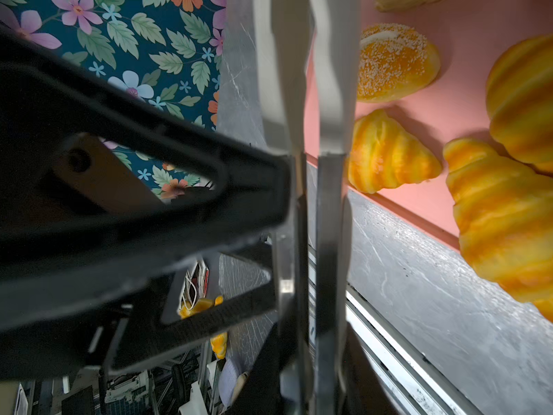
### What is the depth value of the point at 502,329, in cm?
Approx. 17.9cm.

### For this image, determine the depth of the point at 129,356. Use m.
Approx. 0.105m.

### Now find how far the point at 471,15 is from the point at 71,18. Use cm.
Approx. 70.2cm.

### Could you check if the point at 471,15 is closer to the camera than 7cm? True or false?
False.

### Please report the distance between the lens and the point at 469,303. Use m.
Approx. 0.198m.

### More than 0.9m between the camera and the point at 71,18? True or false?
False.

